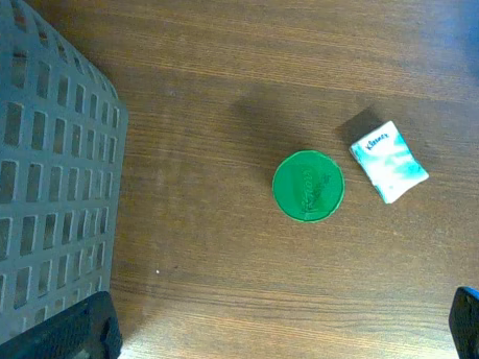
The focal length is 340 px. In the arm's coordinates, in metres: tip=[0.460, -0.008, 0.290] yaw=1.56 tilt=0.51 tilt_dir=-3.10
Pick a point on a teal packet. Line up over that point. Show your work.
Teal packet: at (381, 151)
Going straight down, the gripper lands at: (292, 230)
Offset right in the picture: about 0.094 m
Offset up in the picture: about 0.087 m
Picture right, in the arm's axes = (cos(yaw), sin(yaw)) = (cos(1.56), sin(1.56)) = (0.011, 1.000)
Picture up, in the arm's axes = (-sin(yaw), cos(yaw)) = (-1.000, 0.011)
Move = offset right * picture right + offset up * picture up = 0.094 * (0.011, 1.000) + 0.087 * (-1.000, 0.011) = (-0.086, 0.095) m
New position = tip + move = (0.460, -0.008) + (-0.086, 0.095) = (0.374, 0.087) m
Length of the move = sqrt((-0.086)^2 + 0.095^2) = 0.128 m
Lined up already (within 0.02 m)? 0.128 >= 0.02, so no
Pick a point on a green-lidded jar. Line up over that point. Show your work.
Green-lidded jar: at (309, 182)
Going straight down, the gripper lands at: (292, 230)
Offset right in the picture: about 0.015 m
Offset up in the picture: about 0.050 m
Picture right, in the arm's axes = (cos(yaw), sin(yaw)) = (cos(1.56), sin(1.56)) = (0.011, 1.000)
Picture up, in the arm's axes = (-sin(yaw), cos(yaw)) = (-1.000, 0.011)
Move = offset right * picture right + offset up * picture up = 0.015 * (0.011, 1.000) + 0.050 * (-1.000, 0.011) = (-0.050, 0.016) m
New position = tip + move = (0.460, -0.008) + (-0.050, 0.016) = (0.410, 0.008) m
Length of the move = sqrt((-0.050)^2 + 0.016^2) = 0.052 m
Lined up already (within 0.02 m)? 0.052 >= 0.02, so no
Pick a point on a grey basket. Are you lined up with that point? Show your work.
Grey basket: at (40, 114)
Going straight down, the gripper lands at: (292, 230)
Offset right in the picture: about -0.180 m
Offset up in the picture: about 0.092 m
Picture right, in the arm's axes = (cos(yaw), sin(yaw)) = (cos(1.56), sin(1.56)) = (0.011, 1.000)
Picture up, in the arm's axes = (-sin(yaw), cos(yaw)) = (-1.000, 0.011)
Move = offset right * picture right + offset up * picture up = -0.180 * (0.011, 1.000) + 0.092 * (-1.000, 0.011) = (-0.094, -0.179) m
New position = tip + move = (0.460, -0.008) + (-0.094, -0.179) = (0.366, -0.187) m
Length of the move = sqrt((-0.094)^2 + (-0.179)^2) = 0.202 m
Lined up (within 0.02 m)? 0.202 >= 0.02, so no
